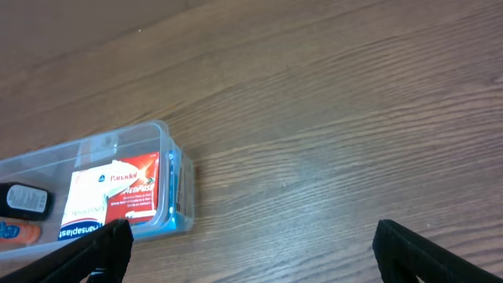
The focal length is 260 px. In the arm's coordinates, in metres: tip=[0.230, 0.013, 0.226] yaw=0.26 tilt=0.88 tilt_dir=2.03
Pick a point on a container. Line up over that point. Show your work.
Container: pixel (42, 168)
Going straight down, the gripper lands at: (294, 251)
Offset right in the picture ≈ -0.366 m
Offset up in the picture ≈ 0.111 m
Picture right, in the arm's axes = (cos(yaw), sin(yaw)) = (cos(0.26), sin(0.26)) = (0.966, 0.257)
Picture up, in the arm's axes = (-sin(yaw), cos(yaw)) = (-0.257, 0.966)
Move = offset right × picture right + offset up × picture up = -0.366 × (0.966, 0.257) + 0.111 × (-0.257, 0.966) = (-0.382, 0.013) m
New position = tip + move = (0.230, 0.013) + (-0.382, 0.013) = (-0.152, 0.026) m
Distance to move = √((-0.382)² + 0.013²) = 0.382 m
Lined up already (within 0.02 m)? 0.382 ≥ 0.02, so no
